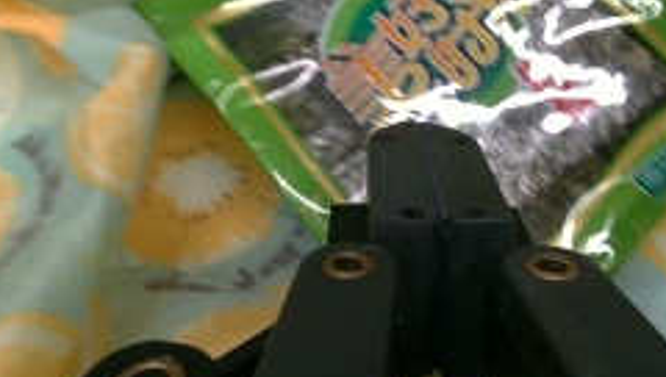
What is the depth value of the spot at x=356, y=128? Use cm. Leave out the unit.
13.7
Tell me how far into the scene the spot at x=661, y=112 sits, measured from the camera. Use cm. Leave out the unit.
12.9
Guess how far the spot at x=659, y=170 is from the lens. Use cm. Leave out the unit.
12.4
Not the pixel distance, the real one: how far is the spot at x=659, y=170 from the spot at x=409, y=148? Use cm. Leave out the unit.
6.1
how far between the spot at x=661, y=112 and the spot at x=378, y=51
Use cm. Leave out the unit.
6.6
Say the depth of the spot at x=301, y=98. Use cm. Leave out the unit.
14.1
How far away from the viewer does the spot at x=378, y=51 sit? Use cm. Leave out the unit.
14.5
